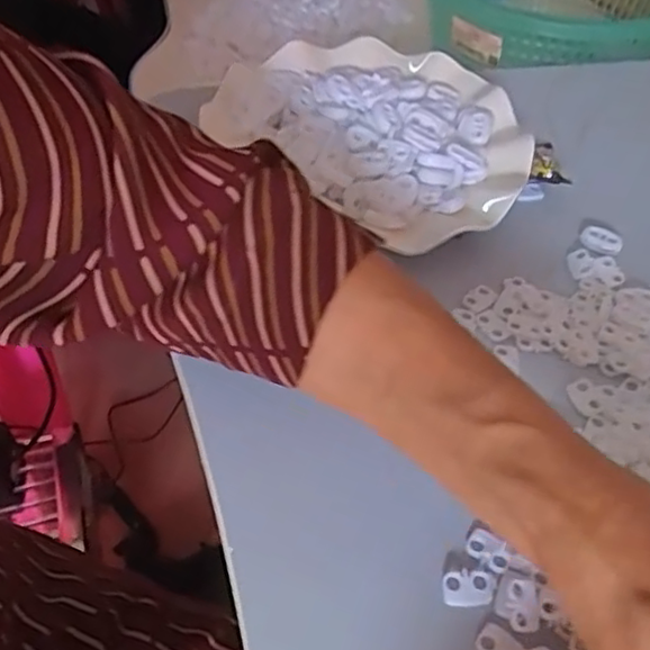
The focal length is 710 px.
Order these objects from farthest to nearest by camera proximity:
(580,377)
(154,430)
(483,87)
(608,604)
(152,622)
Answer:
(154,430)
(483,87)
(152,622)
(580,377)
(608,604)

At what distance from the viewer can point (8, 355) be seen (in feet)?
3.055

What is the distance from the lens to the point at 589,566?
183 mm

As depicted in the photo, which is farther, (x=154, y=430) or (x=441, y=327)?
(x=154, y=430)

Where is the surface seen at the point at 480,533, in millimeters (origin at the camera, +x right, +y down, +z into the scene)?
(61, 81, 271)

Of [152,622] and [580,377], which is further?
[152,622]

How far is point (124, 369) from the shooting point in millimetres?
1201

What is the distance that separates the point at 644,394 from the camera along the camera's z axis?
31.7 centimetres

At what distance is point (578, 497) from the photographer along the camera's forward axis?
0.635 ft

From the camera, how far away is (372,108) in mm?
414

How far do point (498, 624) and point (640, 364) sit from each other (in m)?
0.142

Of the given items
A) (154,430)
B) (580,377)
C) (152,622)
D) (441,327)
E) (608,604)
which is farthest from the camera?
(154,430)

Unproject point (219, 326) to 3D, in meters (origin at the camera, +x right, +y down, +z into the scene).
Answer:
(-0.041, 0.001, 0.279)

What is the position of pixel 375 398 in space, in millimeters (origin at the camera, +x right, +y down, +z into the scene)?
(17, 25, 242)

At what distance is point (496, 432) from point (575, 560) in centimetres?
4.3

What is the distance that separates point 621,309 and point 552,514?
0.612ft

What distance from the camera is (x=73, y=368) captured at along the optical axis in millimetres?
1210

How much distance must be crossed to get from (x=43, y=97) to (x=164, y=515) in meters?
0.915

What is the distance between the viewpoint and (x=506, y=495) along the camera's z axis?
8.01 inches

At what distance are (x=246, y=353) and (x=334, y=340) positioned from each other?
0.048m

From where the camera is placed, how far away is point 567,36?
514 mm

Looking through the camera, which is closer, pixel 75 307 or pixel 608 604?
pixel 608 604

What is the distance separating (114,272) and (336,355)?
0.273 feet
